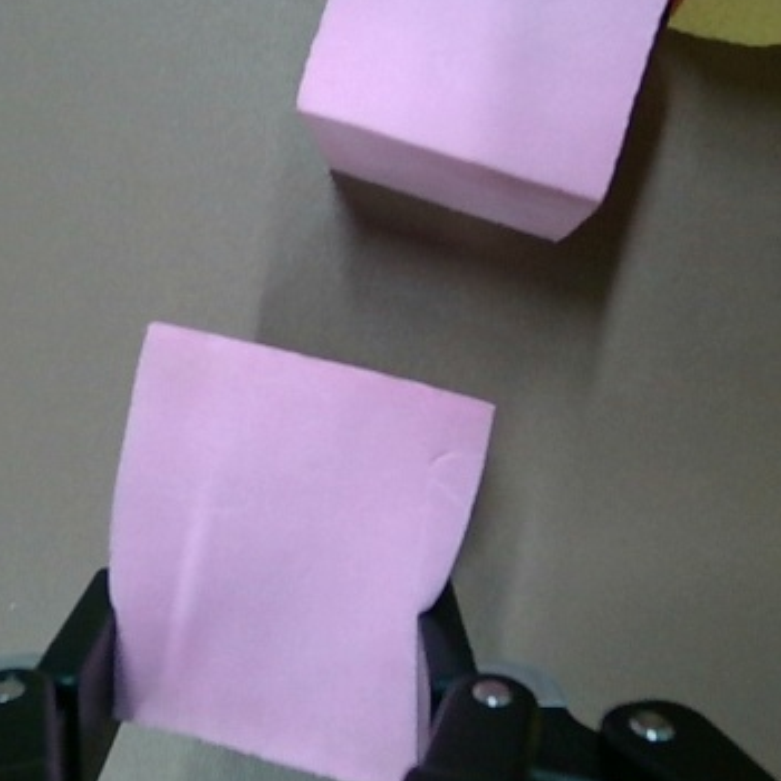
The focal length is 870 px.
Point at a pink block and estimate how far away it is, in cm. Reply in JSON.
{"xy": [297, 492], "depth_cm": 14.2}
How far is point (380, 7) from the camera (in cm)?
16.8
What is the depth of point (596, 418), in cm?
21.4
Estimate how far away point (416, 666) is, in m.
0.139
